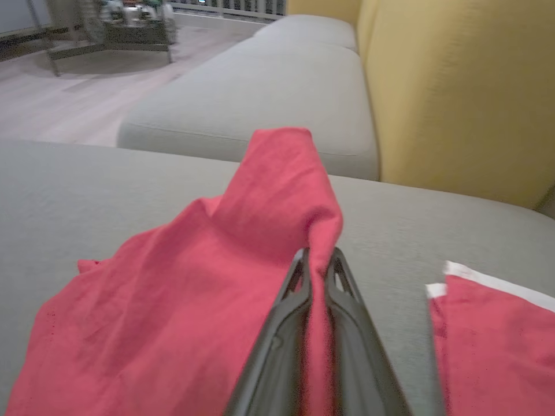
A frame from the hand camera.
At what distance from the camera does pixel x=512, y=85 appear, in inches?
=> 14.8 inches.
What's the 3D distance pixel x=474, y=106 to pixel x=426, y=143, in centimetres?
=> 9.1 centimetres.
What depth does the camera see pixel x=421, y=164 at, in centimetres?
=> 49.9 centimetres.
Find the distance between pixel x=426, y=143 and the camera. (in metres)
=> 0.474 metres.
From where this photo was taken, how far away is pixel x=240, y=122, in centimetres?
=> 62.1 centimetres.
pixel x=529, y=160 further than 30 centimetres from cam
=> Yes.
